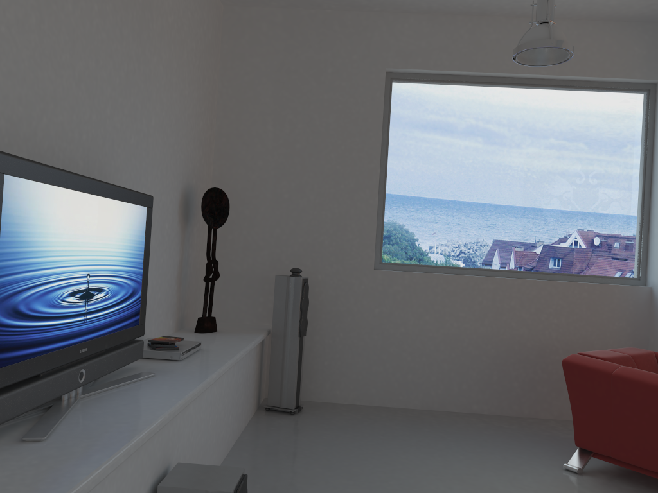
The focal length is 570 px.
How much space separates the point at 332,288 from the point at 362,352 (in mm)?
627

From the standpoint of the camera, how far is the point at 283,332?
4.64m

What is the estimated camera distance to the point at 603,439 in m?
3.64

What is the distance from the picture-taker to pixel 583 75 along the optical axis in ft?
16.4

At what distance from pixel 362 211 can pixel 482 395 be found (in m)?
1.93

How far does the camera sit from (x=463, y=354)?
5.00 metres

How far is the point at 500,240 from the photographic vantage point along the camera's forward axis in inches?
202

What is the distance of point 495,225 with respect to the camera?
5.13 metres

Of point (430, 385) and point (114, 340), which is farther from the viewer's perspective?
point (430, 385)

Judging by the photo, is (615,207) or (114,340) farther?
(615,207)

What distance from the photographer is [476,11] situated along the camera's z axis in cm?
496

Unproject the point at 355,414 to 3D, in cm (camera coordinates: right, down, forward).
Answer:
(22, 139, 473)

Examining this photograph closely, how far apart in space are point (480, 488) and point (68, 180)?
2761 mm

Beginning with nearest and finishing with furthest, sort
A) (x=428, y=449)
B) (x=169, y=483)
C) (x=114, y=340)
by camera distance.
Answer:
(x=169, y=483) → (x=114, y=340) → (x=428, y=449)

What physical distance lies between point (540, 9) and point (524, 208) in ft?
6.12

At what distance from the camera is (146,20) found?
11.2 feet

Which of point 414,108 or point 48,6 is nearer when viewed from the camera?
point 48,6

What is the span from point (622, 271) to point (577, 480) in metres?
2.22

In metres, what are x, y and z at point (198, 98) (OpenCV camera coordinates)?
(-1.05, -1.19, 4.57)

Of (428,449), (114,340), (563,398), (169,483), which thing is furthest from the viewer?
(563,398)

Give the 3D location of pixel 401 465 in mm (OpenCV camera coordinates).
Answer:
(459, 1393, 3616)

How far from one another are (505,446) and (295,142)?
302cm

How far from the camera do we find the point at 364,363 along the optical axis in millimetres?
5038
